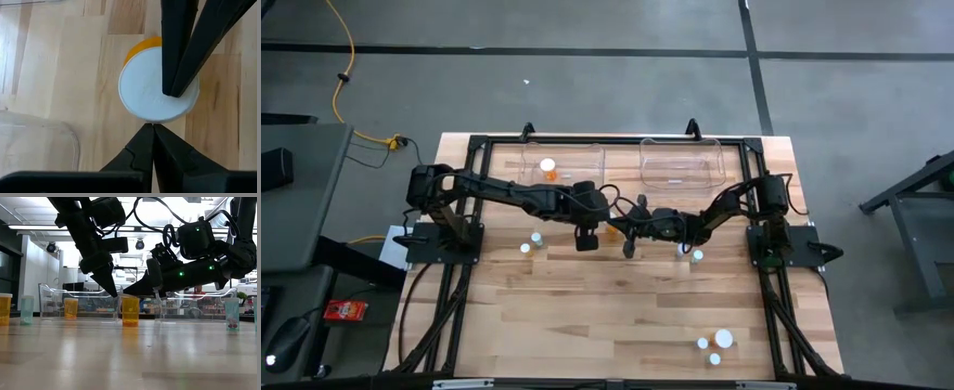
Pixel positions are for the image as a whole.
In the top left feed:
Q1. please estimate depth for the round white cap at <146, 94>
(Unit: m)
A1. About 0.097 meters

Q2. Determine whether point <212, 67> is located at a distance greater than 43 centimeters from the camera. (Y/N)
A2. N

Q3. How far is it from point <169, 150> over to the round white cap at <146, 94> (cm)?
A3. About 3.3 centimeters

